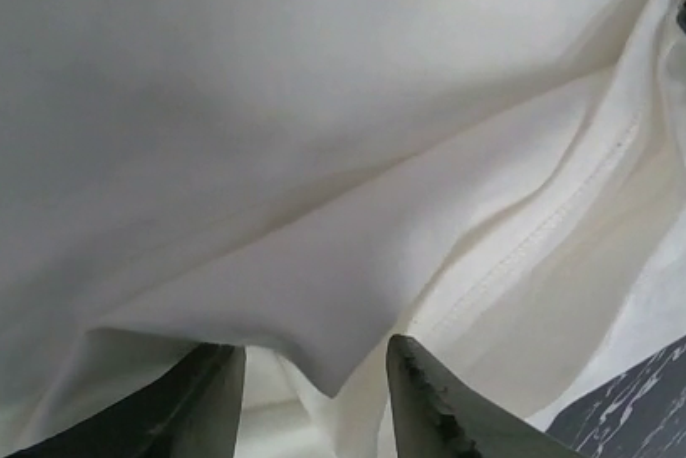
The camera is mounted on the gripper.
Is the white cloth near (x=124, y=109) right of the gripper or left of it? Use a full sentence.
To grasp the white cloth, the jaws have to slide left.
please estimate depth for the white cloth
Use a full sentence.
From where the picture was taken, the white cloth is about 3.8 inches away.
